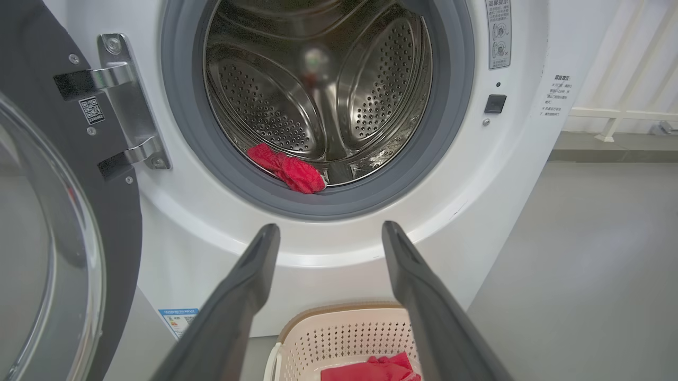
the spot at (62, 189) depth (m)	0.184
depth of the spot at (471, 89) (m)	0.296
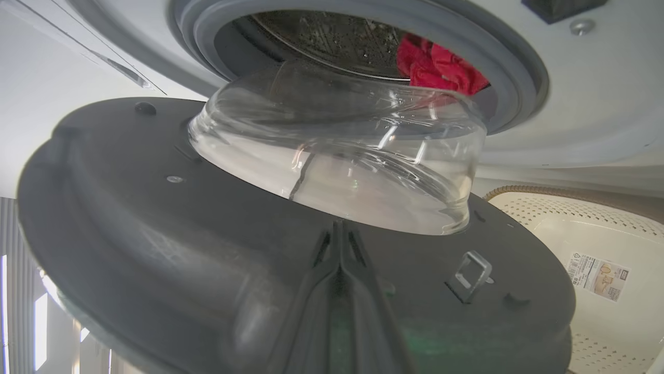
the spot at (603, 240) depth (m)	0.407
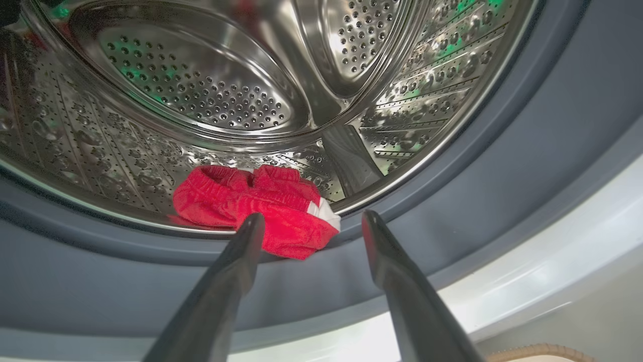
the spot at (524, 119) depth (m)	0.146
